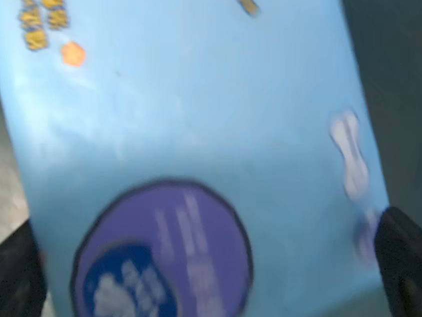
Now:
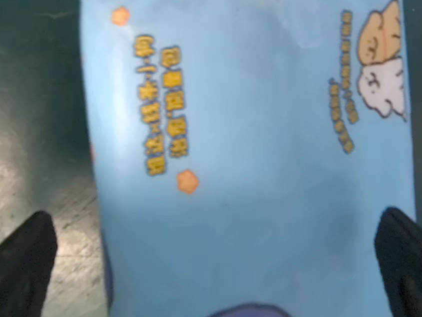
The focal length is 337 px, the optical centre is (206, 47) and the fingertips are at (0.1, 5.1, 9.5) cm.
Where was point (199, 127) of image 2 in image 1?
out of view
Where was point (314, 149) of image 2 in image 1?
[212, 19]
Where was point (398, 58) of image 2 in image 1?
out of view
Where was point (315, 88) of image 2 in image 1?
out of view
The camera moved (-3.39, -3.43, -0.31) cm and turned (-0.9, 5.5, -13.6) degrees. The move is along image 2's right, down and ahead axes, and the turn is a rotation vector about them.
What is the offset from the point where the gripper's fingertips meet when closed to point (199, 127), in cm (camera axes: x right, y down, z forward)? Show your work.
Match in image 1: out of view, so can't triangulate
Depth by eye ≈ 8.4 cm
Right of the camera = (x - centre x) * depth / focal length = (199 - 206) * 8.4 / 337 = -0.2 cm
Down from the camera = (y - centre y) * depth / focal length = (127 - 47) * 8.4 / 337 = 2.0 cm
Offset = (right, down, depth) - fingertips = (-0.2, 2.0, 8.4) - (0.1, 5.1, 9.5) = (-0.3, -3.1, -1.1) cm
Between the fingers? no
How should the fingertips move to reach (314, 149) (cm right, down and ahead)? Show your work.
Match in image 1: (212, 19)
Lens distortion: small
Without the rotation = (212, 19) rotated by (0.9, -5.5, 13.6) degrees = (187, 12)
Shift in y = 12 - 149 = -137 px
Pixels from centre = 12 - 47 = -35 px
Depth = (focal length * move down - pixels from centre * move ahead) / shift = (337 * (-3.43) - (-35) * (-0.31)) / (-137) = (-1155.91 - 10.85) / (-137) = -1166.76 / (-137) = 8.5 cm
Right of the camera ≈ 2.7 cm
Down from the camera ≈ 2.4 cm
Offset = (right, down, depth) - fingertips = (2.7, 2.4, 8.5) - (0.1, 5.1, 9.5) = (2.6, -2.7, -1.0) cm
Between the fingers? no
